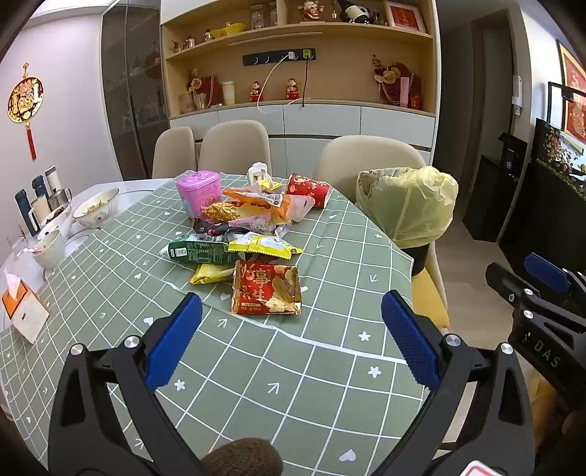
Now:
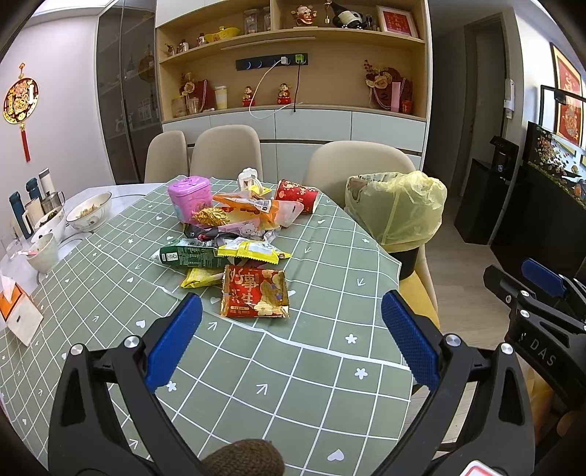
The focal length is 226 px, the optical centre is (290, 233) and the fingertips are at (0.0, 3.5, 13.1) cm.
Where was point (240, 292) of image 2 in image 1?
[252, 288]
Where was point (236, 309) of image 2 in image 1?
[247, 305]
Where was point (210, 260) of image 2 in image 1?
[220, 255]
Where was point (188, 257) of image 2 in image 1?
[197, 253]
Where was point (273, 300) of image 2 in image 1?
[285, 296]
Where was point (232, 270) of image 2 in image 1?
[242, 265]
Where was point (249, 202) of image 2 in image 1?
[260, 196]
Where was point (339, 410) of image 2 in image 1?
[352, 409]
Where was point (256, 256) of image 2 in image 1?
[268, 251]
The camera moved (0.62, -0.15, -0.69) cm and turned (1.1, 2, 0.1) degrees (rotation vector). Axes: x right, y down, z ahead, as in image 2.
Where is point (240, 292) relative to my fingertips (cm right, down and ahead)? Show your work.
In image 1: (252, 288)
Lens distortion: small
With the camera's turn undone = (252, 288) rotated by (-1.1, -2, -0.1) degrees = (244, 293)
Shift in x = 244 - 240 = 4 px, too small to triangulate
Depth by eye ≈ 27.9 cm
Right of the camera ≈ -6.5 cm
Down from the camera ≈ 7.6 cm
Offset = (right, down, depth) - fingertips = (-6.5, 7.6, 27.9) - (0.0, 3.5, 13.1) = (-6.5, 4.1, 14.8) cm
Between the fingers? no
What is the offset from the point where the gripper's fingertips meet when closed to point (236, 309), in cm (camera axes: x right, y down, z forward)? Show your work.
In image 1: (247, 305)
Lens distortion: small
With the camera's turn undone = (247, 305) rotated by (-1.1, -2, -0.1) degrees = (239, 310)
Shift in x = 239 - 236 = 3 px, too small to triangulate
Depth by eye ≈ 27.2 cm
Right of the camera ≈ -6.9 cm
Down from the camera ≈ 9.7 cm
Offset = (right, down, depth) - fingertips = (-6.9, 9.7, 27.2) - (0.0, 3.5, 13.1) = (-6.9, 6.2, 14.1) cm
Between the fingers? no
